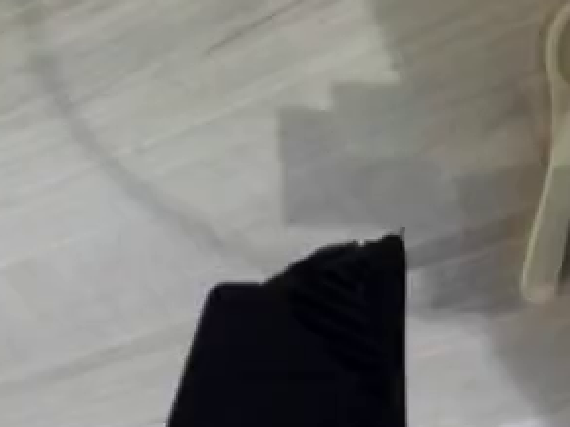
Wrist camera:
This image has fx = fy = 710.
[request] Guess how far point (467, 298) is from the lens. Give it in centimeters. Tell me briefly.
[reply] Point (467, 298) lies at roughly 26.4 cm from the camera.
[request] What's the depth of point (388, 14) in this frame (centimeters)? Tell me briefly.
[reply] The z-distance from the camera to point (388, 14) is 22.5 cm.
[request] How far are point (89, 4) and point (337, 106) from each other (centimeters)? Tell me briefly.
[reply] The 3D distance between point (89, 4) and point (337, 106) comes to 8.5 cm.
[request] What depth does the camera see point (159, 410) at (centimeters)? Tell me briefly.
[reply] In camera coordinates, point (159, 410) has a depth of 31.0 cm.
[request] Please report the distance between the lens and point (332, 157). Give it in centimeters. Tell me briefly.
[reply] The range from the camera to point (332, 157) is 24.9 cm.
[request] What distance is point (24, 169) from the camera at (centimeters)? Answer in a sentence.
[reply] The distance from the camera to point (24, 169) comes out to 27.1 cm.
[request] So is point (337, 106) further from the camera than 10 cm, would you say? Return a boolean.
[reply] True
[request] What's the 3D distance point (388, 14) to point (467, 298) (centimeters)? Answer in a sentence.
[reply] The actual distance between point (388, 14) and point (467, 298) is close to 11.0 cm.
